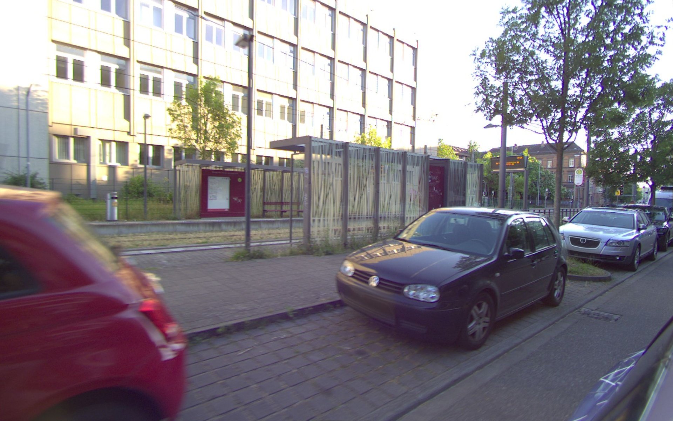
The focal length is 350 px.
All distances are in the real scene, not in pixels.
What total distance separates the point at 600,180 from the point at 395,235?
17.2m

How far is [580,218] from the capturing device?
9.81m

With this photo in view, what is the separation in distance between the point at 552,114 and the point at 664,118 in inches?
504

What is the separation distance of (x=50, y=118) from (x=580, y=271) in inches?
1026

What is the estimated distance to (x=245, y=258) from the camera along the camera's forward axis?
701cm

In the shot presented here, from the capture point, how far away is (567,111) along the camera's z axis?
25.4 ft

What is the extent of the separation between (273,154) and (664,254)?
25248 mm

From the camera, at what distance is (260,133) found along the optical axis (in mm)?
29365

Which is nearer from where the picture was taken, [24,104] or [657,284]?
[657,284]

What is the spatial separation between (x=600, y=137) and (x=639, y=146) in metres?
1.62

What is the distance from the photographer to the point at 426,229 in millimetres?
4805

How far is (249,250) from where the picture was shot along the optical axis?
7.28 meters

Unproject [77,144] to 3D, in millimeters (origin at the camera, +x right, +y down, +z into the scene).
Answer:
(-15822, -3699, 21617)

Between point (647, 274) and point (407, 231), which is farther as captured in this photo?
point (647, 274)

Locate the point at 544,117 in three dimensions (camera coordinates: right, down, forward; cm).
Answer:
(473, -192, 776)

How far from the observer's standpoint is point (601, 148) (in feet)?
54.1

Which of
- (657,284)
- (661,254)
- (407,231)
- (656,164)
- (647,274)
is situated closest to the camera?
(407,231)

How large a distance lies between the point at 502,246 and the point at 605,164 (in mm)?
16211

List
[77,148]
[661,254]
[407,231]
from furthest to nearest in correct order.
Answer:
[77,148], [661,254], [407,231]

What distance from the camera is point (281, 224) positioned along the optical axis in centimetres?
1786

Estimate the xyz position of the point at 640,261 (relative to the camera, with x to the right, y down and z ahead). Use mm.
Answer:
(8500, 1457, 9599)

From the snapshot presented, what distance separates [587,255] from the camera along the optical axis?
850 cm

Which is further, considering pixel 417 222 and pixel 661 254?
pixel 661 254
